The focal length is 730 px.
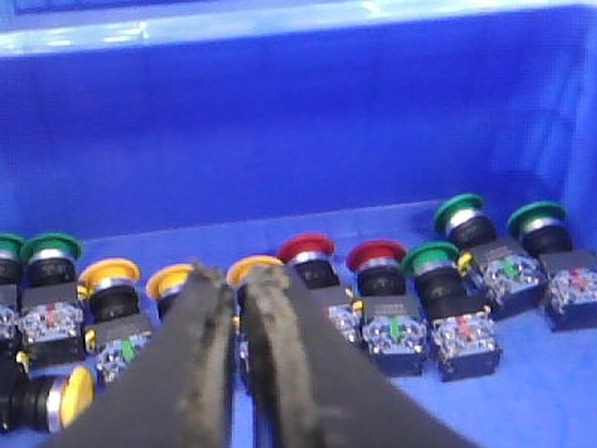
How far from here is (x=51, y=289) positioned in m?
0.44

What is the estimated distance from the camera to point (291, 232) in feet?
1.70

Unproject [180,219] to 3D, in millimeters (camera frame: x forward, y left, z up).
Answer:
(507, 82, 3)

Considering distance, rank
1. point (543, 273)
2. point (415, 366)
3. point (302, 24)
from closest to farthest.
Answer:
point (302, 24) < point (415, 366) < point (543, 273)

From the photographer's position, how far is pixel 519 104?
1.615 ft

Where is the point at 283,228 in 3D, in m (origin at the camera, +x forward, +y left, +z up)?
(0.520, 0.011, -0.003)

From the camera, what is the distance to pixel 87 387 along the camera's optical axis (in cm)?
40.4

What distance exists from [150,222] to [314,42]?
173mm

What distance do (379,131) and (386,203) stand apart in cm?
7.1

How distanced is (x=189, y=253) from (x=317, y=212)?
0.319ft

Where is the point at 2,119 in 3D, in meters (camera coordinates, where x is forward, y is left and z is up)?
(0.415, 0.173, 0.061)

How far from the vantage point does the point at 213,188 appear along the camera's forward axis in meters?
0.49

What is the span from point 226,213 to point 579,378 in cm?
23.9

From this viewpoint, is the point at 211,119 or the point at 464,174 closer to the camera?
the point at 211,119

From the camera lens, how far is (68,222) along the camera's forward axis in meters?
0.49

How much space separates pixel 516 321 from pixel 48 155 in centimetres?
30.9

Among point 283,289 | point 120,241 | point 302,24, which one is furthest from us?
point 120,241

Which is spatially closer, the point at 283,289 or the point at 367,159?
the point at 283,289

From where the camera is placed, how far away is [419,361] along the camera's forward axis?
0.44 meters

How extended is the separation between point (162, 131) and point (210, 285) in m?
0.34

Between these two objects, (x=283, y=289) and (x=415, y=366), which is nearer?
(x=283, y=289)

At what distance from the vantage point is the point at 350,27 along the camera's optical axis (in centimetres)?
42.0

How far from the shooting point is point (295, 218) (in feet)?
1.73
